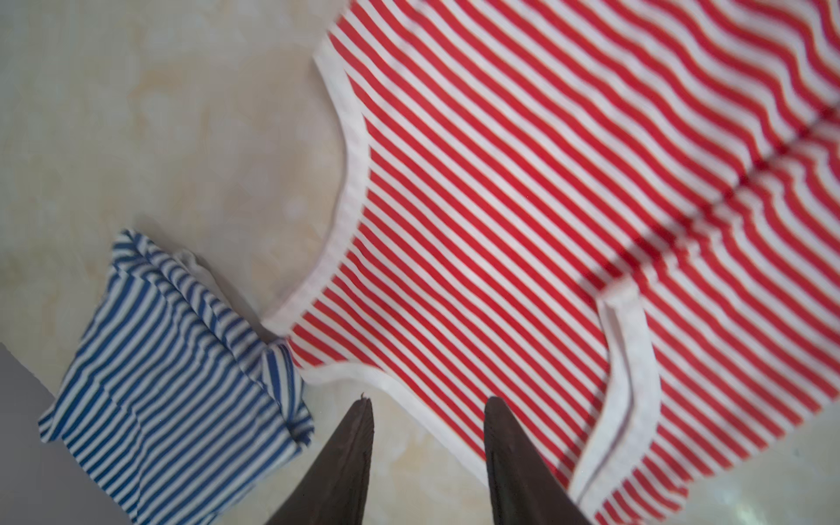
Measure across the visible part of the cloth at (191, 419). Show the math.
Real size ~ 17.3 cm
Opposite edges: (83, 335), (263, 475)
Apparent size = sqrt((263 - 83)**2 + (475 - 335)**2) = 228 px
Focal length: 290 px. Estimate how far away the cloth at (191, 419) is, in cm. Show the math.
Distance from the camera = focal length * real size / apparent size = 290 * 17.3 / 228 = 22.0 cm
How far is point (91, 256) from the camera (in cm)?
24.3
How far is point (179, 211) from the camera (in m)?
0.215
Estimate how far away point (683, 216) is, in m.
0.145
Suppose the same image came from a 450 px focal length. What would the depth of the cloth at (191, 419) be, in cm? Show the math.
Distance from the camera = focal length * real size / apparent size = 450 * 17.3 / 228 = 34.1 cm
